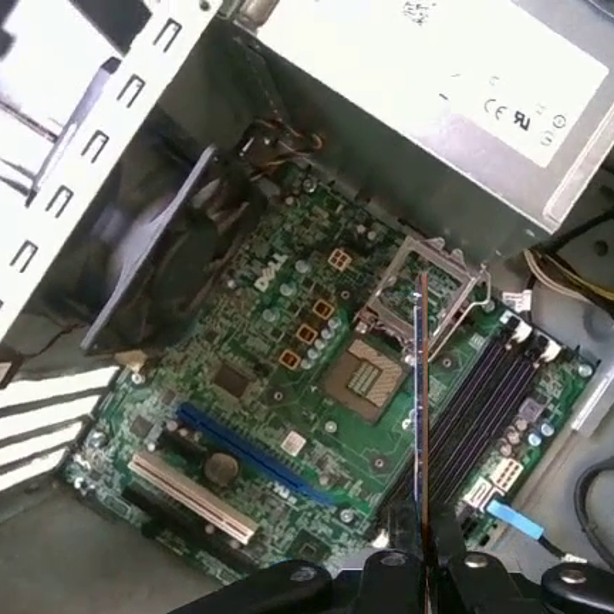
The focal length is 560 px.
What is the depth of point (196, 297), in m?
0.285
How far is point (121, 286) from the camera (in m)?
0.205
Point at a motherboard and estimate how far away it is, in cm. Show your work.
Position in the image: (255, 448)
Edge pixels: (223, 580), (443, 244)
Span in the image = sqrt((443 - 223)^2 + (580 - 244)^2) = 402 px
Physical span ≈ 24.9 cm
Distance = focal length * physical span / span in the image = 560 * 24.9 / 402 = 34.7 cm
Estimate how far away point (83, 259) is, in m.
0.206
